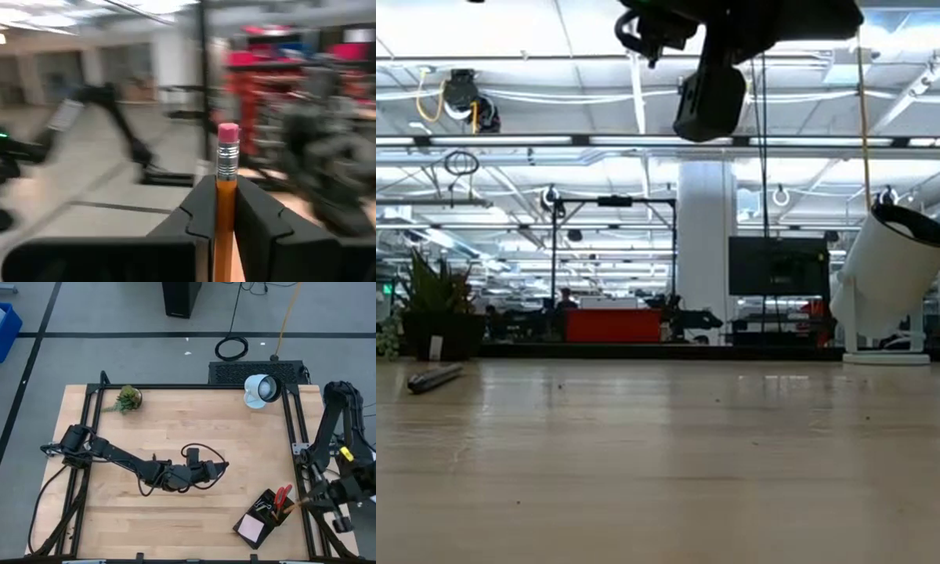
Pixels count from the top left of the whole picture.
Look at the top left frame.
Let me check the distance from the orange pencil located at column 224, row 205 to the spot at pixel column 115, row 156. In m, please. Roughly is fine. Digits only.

3.84

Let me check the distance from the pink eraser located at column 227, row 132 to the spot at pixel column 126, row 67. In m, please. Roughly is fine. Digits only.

5.56

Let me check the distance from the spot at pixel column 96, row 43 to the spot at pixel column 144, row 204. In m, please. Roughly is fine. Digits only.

3.96

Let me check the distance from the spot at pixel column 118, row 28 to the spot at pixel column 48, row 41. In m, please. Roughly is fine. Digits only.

1.36

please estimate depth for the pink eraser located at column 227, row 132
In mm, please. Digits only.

86

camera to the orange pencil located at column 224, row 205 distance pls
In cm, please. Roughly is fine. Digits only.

9

